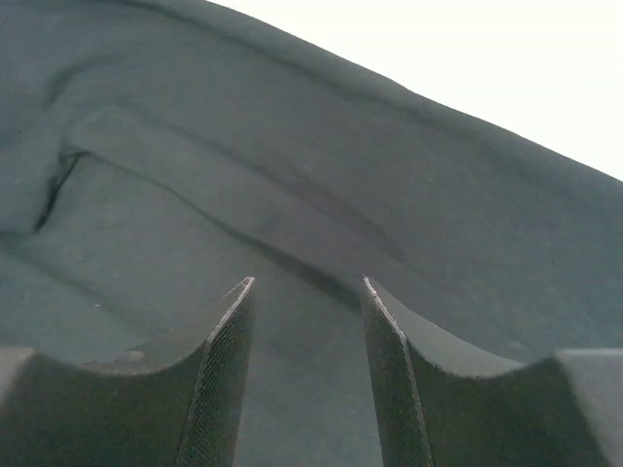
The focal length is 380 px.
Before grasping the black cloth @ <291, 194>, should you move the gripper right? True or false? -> False
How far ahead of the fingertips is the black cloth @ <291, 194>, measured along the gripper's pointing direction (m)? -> Around 0.099 m
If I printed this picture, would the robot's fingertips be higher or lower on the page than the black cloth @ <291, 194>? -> Lower
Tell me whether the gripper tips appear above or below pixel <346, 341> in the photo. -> Above
